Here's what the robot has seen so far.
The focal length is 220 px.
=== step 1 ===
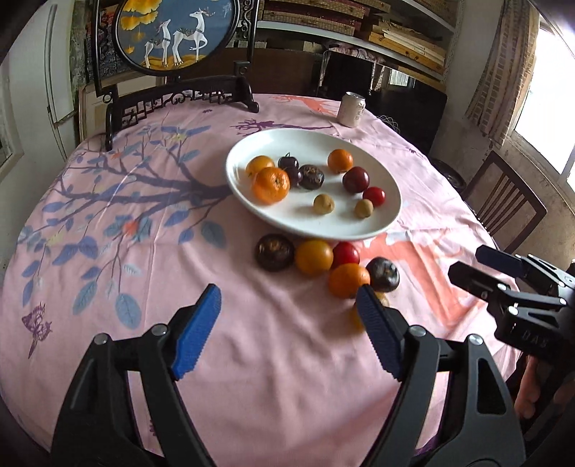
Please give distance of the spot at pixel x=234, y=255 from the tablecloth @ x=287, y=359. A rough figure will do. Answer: I'd say 12cm.
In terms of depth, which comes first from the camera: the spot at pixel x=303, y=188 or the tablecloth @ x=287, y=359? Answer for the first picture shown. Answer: It's the tablecloth @ x=287, y=359.
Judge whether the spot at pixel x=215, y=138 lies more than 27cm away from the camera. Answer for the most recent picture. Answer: yes
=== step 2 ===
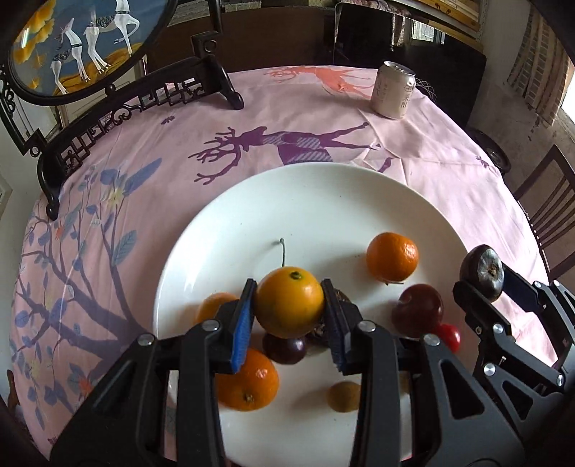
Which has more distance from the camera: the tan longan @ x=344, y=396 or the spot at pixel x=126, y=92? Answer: The spot at pixel x=126, y=92 is the more distant one.
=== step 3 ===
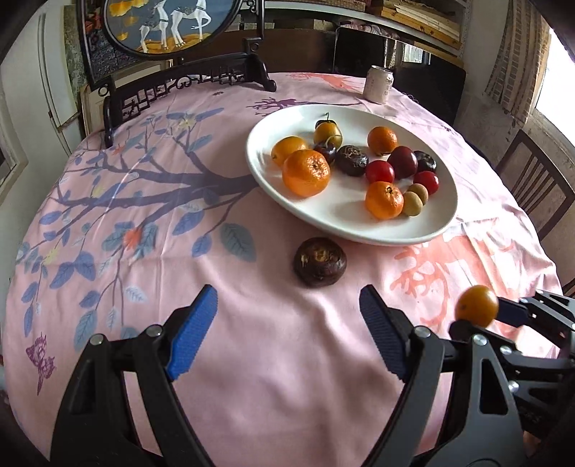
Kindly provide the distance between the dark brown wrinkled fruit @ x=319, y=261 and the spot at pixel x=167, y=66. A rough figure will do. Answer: Close to 123cm.
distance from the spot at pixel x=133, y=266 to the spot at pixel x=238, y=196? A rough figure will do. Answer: They're about 12cm apart.
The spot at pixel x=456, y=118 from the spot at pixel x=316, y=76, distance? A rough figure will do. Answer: They're about 127cm apart.
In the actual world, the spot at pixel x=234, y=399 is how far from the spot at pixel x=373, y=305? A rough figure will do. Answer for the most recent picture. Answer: Best guess: 11cm.
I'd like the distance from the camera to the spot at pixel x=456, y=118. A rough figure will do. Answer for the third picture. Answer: That's 107cm.
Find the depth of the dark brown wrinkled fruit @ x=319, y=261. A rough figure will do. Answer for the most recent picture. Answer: The camera is 16cm from the dark brown wrinkled fruit @ x=319, y=261.
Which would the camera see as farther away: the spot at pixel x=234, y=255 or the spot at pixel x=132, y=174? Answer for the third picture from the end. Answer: The spot at pixel x=132, y=174, by depth.
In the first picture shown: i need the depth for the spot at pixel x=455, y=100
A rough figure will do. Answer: I'd estimate 104cm.
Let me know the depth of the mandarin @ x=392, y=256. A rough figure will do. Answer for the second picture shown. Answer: Estimated at 14cm.
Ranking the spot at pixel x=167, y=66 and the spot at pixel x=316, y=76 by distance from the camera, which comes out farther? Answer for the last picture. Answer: The spot at pixel x=167, y=66 sits farther back.
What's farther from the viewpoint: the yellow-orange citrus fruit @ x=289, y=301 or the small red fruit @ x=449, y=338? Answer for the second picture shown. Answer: The small red fruit is farther.
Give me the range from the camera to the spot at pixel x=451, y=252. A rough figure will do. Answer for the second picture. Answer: 16cm, roughly.
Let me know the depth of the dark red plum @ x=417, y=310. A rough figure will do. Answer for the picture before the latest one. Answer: Estimated at 12cm.
